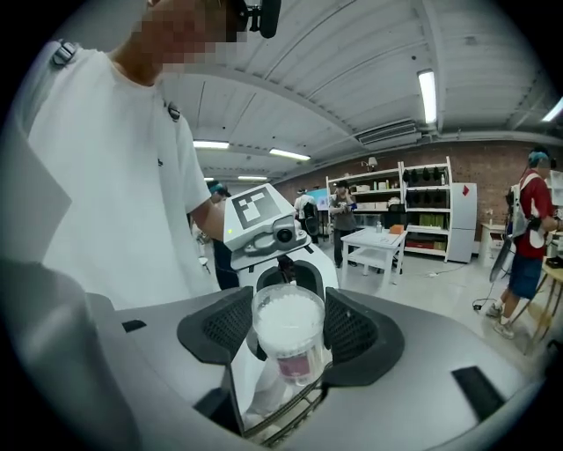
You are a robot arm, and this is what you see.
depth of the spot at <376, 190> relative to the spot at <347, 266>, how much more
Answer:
Roughly 1.2 meters
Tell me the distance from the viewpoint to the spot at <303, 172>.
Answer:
Roughly 5.2 meters
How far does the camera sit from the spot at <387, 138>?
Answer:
Roughly 2.2 meters
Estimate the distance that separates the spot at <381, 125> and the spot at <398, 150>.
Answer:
Roughly 1.1 meters
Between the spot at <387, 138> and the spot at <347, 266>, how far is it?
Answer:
Roughly 2.9 meters
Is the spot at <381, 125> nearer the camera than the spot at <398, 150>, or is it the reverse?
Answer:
The spot at <381, 125>
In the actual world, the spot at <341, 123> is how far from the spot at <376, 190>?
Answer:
Roughly 1.7 meters
